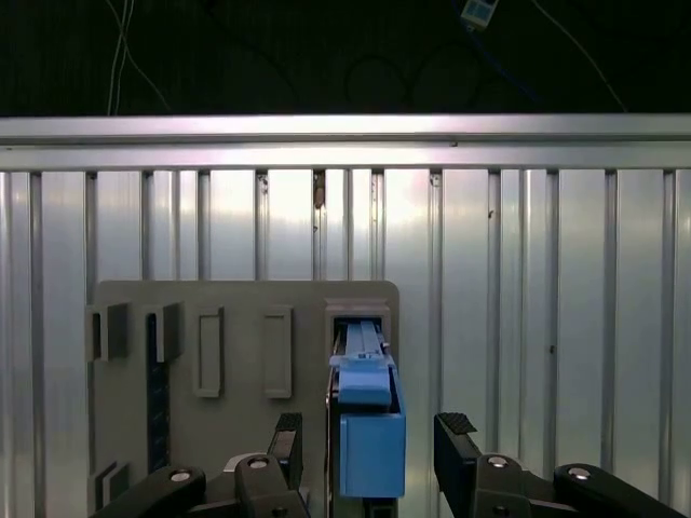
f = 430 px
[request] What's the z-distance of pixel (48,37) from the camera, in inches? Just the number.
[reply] 45.4
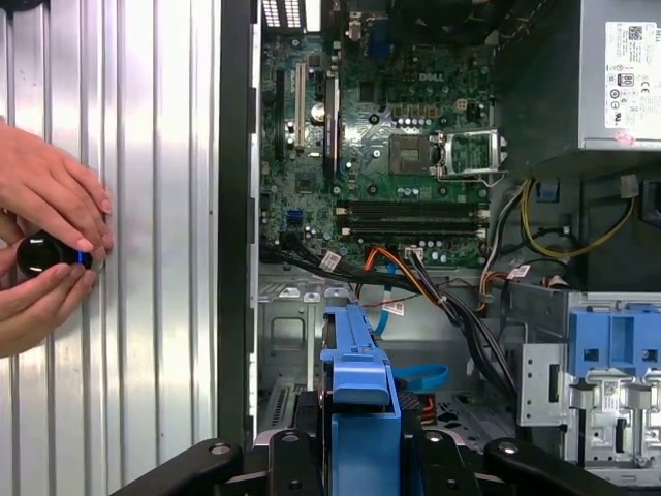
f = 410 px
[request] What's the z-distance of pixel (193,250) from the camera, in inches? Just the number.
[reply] 17.8
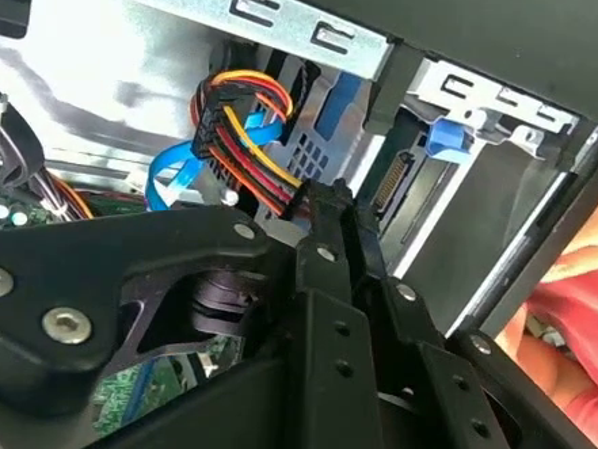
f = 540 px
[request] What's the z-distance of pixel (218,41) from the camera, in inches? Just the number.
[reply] 11.4
